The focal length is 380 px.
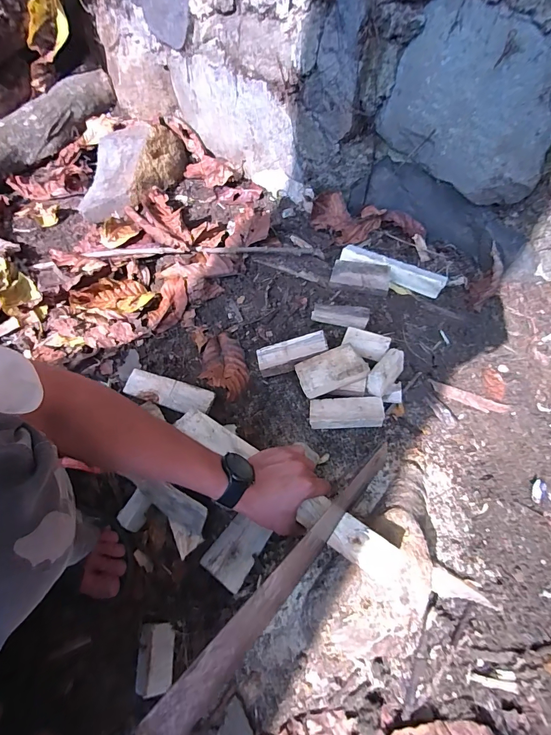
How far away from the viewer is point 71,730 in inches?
16.20

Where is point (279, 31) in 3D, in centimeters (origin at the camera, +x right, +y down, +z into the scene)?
(0.4, -60.3, 67.5)

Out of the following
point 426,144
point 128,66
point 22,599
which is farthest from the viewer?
point 128,66

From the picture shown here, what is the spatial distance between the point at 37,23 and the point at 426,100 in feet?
3.257

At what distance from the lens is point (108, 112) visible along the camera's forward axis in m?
1.040

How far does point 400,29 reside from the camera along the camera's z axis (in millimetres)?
575

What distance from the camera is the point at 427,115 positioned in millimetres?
613

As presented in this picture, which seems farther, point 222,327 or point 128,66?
point 128,66

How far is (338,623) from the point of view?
43.8cm

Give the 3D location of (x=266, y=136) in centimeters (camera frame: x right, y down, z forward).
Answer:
(-2.3, -50.3, 81.9)

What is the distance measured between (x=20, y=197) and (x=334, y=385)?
93.4 centimetres

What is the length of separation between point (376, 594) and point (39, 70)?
1353 mm

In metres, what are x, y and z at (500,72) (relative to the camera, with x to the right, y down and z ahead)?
(0.299, -0.398, 0.533)

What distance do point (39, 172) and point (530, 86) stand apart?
3.440ft

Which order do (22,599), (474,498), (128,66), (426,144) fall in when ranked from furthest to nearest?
(128,66), (426,144), (474,498), (22,599)

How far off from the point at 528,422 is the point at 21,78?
1.394 metres

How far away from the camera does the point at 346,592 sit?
17.24 inches

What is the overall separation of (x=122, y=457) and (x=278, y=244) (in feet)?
1.795

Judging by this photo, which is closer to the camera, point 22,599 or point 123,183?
point 22,599

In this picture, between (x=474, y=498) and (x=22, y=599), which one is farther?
(x=474, y=498)

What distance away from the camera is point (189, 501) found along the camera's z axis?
490 millimetres

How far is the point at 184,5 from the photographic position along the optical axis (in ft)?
2.459

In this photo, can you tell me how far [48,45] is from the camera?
94.3 centimetres
